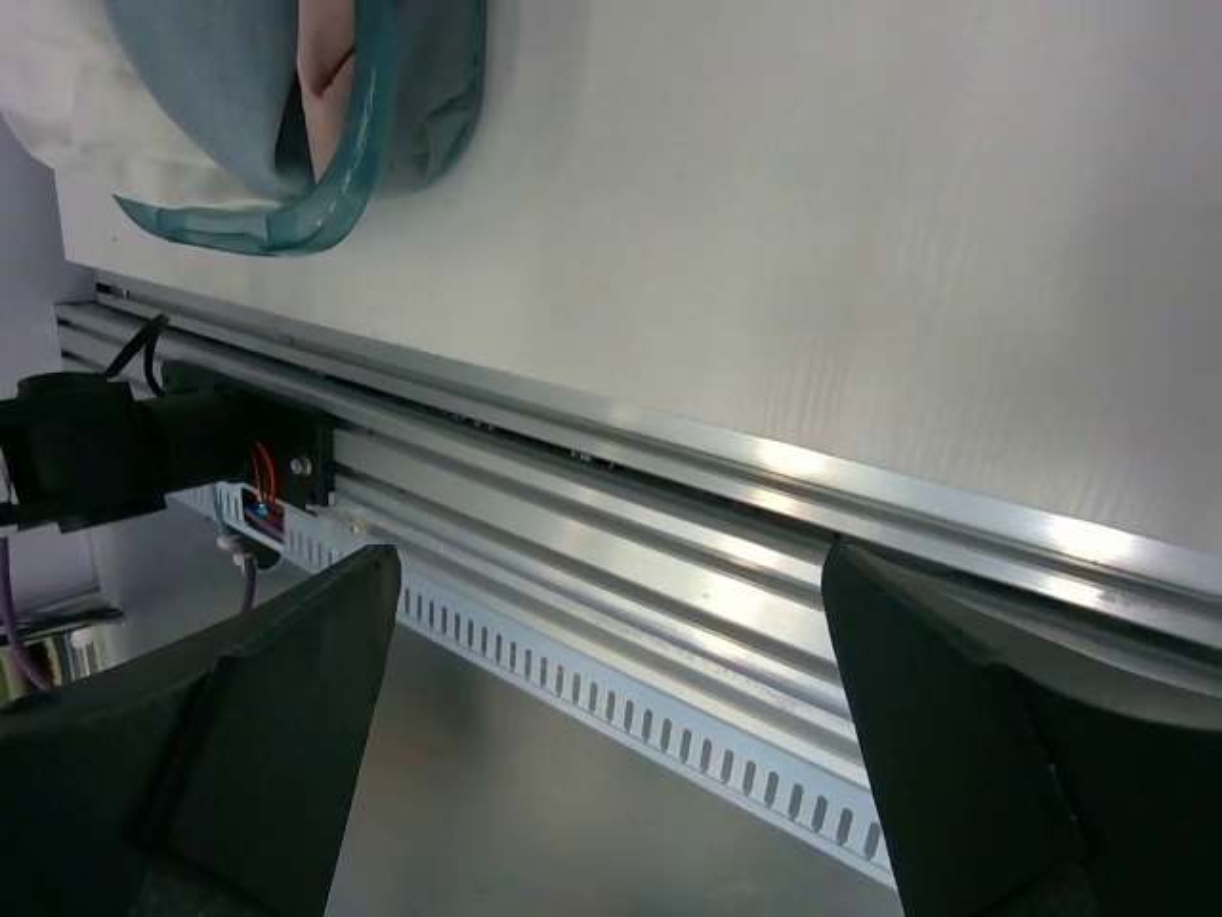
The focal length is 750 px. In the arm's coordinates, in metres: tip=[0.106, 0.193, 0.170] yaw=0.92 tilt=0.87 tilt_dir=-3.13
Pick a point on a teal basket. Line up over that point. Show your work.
Teal basket: pixel (384, 144)
Spot straight below the gripper: (873, 437)
Gap right in the image ≈ -0.171 m
Gap up in the image ≈ 0.110 m
Image right, in the arm's axes = (cos(yaw), sin(yaw)) = (cos(0.92), sin(0.92)) = (0.606, 0.796)
Image up, in the arm's axes = (-sin(yaw), cos(yaw)) = (-0.796, 0.606)
Move = gap right · image right + gap up · image up = -0.171 · (0.606, 0.796) + 0.110 · (-0.796, 0.606) = (-0.191, -0.069) m
Goal = tip + move = (0.106, 0.193) + (-0.191, -0.069) = (-0.085, 0.124) m
Distance to move = √((-0.191)² + (-0.069)²) = 0.203 m
Lined up before moving (within 0.02 m)? 0.203 ≥ 0.02, so no
